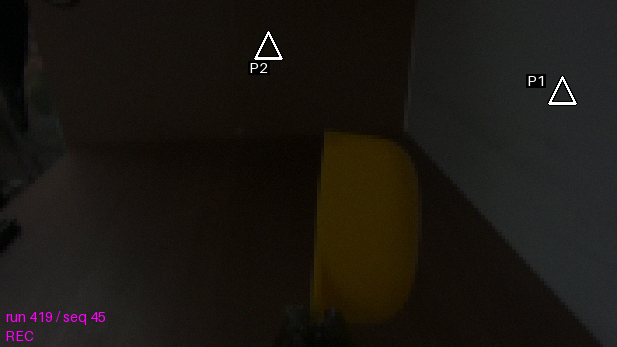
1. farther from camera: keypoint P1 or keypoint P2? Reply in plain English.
Of keypoint P1 and keypoint P2, the one farther from the camera is keypoint P2.
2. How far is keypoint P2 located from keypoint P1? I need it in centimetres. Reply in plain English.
In the real scene, keypoint P2 and keypoint P1 are separated by 60.9 centimeters, point to point.
